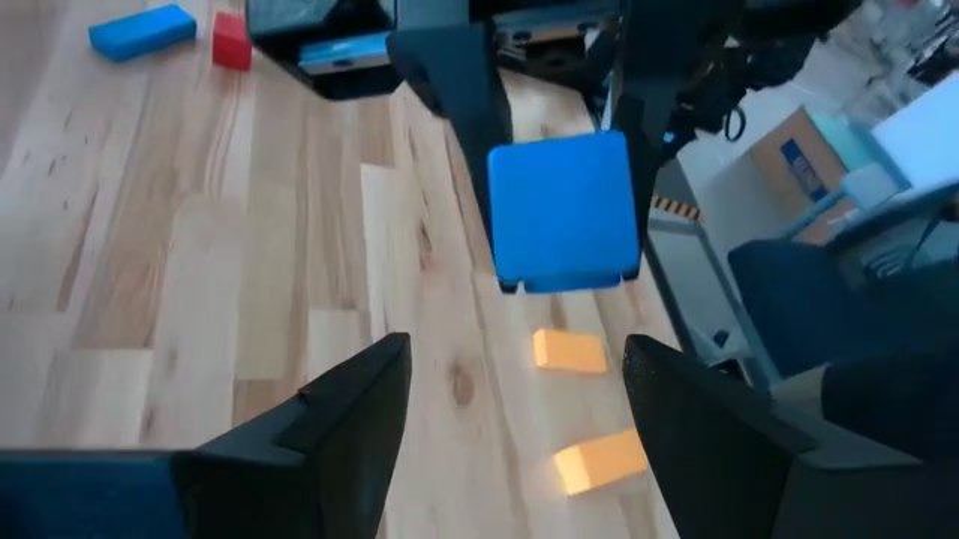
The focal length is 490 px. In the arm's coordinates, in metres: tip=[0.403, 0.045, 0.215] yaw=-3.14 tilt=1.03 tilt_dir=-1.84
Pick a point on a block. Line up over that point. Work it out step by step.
Block: at (562, 210)
Spot straight below the gripper: (337, 517)
Error right in the picture ≈ -0.003 m
Error up in the picture ≈ 0.024 m
Picture right, in the arm's axes = (cos(yaw), sin(yaw)) = (cos(-3.14), sin(-3.14)) = (-1.000, -0.002)
Picture up, in the arm's axes = (-sin(yaw), cos(yaw)) = (0.002, -1.000)
Move = error right * picture right + error up * picture up = -0.003 * (-1.000, -0.002) + 0.024 * (0.002, -1.000) = (0.003, -0.024) m
New position = tip + move = (0.403, 0.045) + (0.003, -0.024) = (0.406, 0.021) m
Length of the move = sqrt(0.003^2 + (-0.024)^2) = 0.024 m
Lined up already (within 0.02 m)? 0.024 >= 0.02, so no
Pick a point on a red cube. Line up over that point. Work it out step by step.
Red cube: at (230, 42)
Spot straight below the gripper: (337, 517)
Error right in the picture ≈ -0.155 m
Error up in the picture ≈ 0.340 m
Picture right, in the arm's axes = (cos(yaw), sin(yaw)) = (cos(-3.14), sin(-3.14)) = (-1.000, -0.002)
Picture up, in the arm's axes = (-sin(yaw), cos(yaw)) = (0.002, -1.000)
Move = error right * picture right + error up * picture up = -0.155 * (-1.000, -0.002) + 0.340 * (0.002, -1.000) = (0.156, -0.340) m
New position = tip + move = (0.403, 0.045) + (0.156, -0.340) = (0.559, -0.295) m
Length of the move = sqrt(0.156^2 + (-0.340)^2) = 0.374 m
Lined up already (within 0.02 m)? 0.374 >= 0.02, so no
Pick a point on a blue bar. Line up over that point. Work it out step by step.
Blue bar: at (143, 30)
Spot straight below the gripper: (337, 517)
Error right in the picture ≈ -0.213 m
Error up in the picture ≈ 0.325 m
Picture right, in the arm's axes = (cos(yaw), sin(yaw)) = (cos(-3.14), sin(-3.14)) = (-1.000, -0.002)
Picture up, in the arm's axes = (-sin(yaw), cos(yaw)) = (0.002, -1.000)
Move = error right * picture right + error up * picture up = -0.213 * (-1.000, -0.002) + 0.325 * (0.002, -1.000) = (0.214, -0.325) m
New position = tip + move = (0.403, 0.045) + (0.214, -0.325) = (0.617, -0.280) m
Length of the move = sqrt(0.214^2 + (-0.325)^2) = 0.389 m
Lined up already (within 0.02 m)? 0.389 >= 0.02, so no
